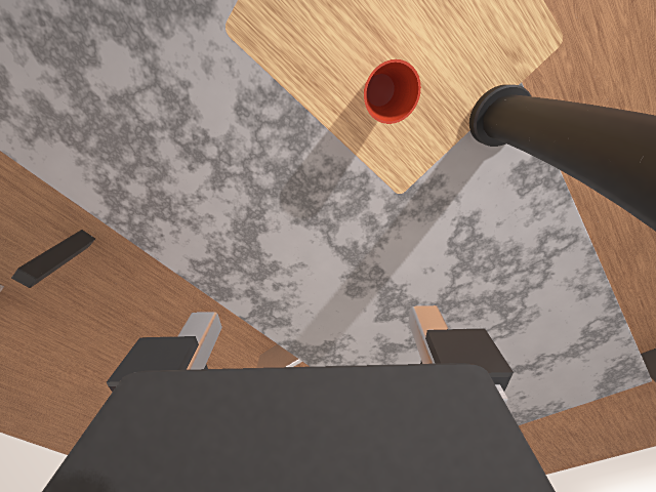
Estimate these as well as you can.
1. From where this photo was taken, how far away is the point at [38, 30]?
~39.9 cm
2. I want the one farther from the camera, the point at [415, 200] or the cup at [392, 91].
The point at [415, 200]
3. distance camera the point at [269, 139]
~47.5 cm
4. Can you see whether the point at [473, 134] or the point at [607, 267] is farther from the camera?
The point at [607, 267]
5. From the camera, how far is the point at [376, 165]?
~49.6 cm
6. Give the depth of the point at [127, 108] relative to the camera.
~45.1 cm
